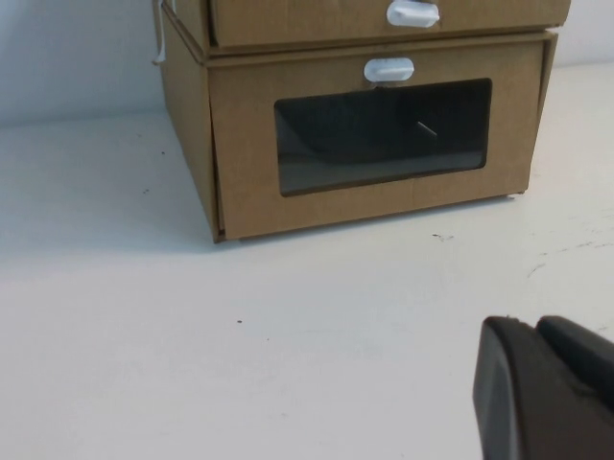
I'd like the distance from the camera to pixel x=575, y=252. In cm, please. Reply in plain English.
The camera is separated from pixel x=575, y=252 by 37.6 centimeters.

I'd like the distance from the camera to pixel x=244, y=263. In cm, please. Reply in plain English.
The camera is separated from pixel x=244, y=263 by 36.1 centimeters.

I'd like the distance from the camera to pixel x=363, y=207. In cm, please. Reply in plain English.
The camera is separated from pixel x=363, y=207 by 39.4 centimeters.

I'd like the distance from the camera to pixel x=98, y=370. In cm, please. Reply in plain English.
The camera is separated from pixel x=98, y=370 by 28.6 centimeters.

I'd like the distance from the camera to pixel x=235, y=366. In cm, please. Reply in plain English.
The camera is separated from pixel x=235, y=366 by 28.9 centimeters.

